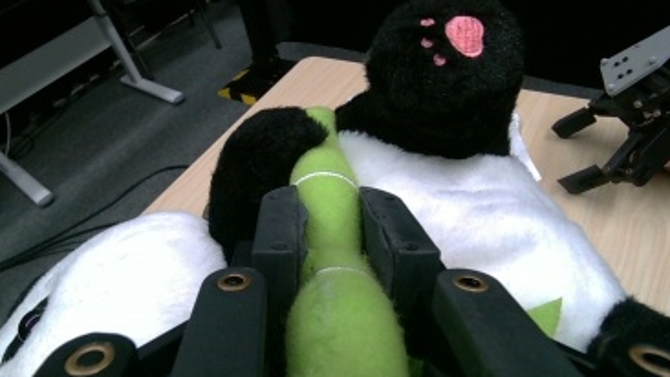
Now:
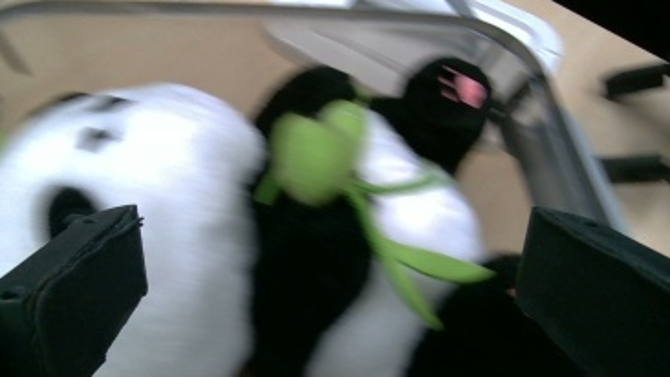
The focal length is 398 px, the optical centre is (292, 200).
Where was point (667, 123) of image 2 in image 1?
[610, 143]
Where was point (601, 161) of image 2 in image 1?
[562, 181]
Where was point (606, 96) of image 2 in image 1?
[561, 137]
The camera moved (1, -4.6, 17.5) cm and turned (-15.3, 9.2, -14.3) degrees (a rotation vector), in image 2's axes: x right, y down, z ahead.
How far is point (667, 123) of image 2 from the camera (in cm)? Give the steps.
In image 1: (610, 143)
Lens distortion: small
With the camera's turn undone = (610, 143) rotated by (15.3, -9.2, 14.3) degrees = (545, 112)
Disparity in x = 545 - 667 = -122 px
Pixels from centre = 545 - 292 = 253 px
Depth = (focal length * move right - pixels from centre * move ahead) / disparity = (398 * 1 - 253 * 17.5) / (-122) = (398 - 4427.5) / (-122) = -4029.5 / (-122) = 33.0 cm
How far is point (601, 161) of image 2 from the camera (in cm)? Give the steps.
In image 1: (562, 181)
Lens distortion: small
With the camera's turn undone = (562, 181) rotated by (15.3, -9.2, 14.3) degrees = (492, 135)
Disparity in x = 492 - 601 = -109 px
Pixels from centre = 492 - 292 = 200 px
Depth = (focal length * move right - pixels from centre * move ahead) / disparity = (398 * 1 - 200 * 17.5) / (-109) = (398 - 3500) / (-109) = -3102 / (-109) = 28.5 cm
